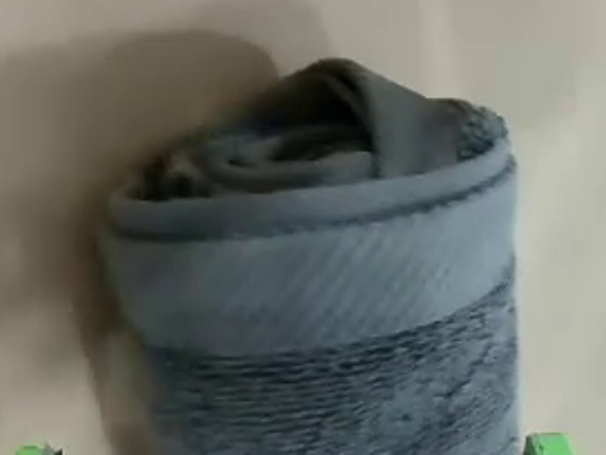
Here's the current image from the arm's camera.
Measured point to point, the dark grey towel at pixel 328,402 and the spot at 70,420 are 6.7 cm apart.
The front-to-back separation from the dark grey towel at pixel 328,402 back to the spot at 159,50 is 3.7 cm.
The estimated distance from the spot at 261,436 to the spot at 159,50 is 9.1 cm.
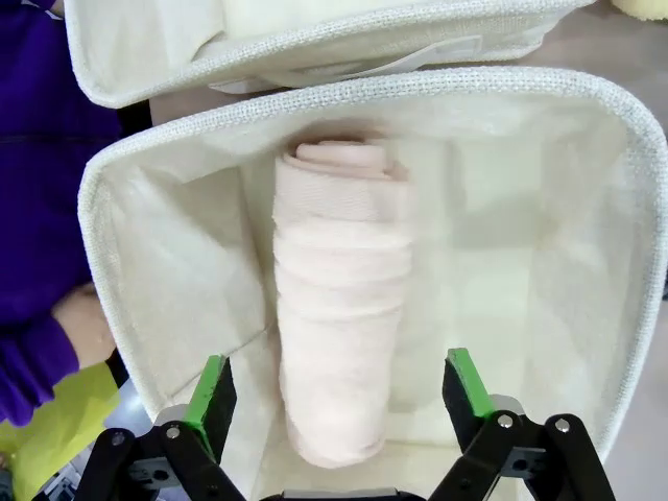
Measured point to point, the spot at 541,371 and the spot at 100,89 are 28.4 cm apart.
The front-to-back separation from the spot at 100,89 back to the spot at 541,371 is 7.4 cm.
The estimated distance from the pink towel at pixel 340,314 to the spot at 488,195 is 11.4 cm.
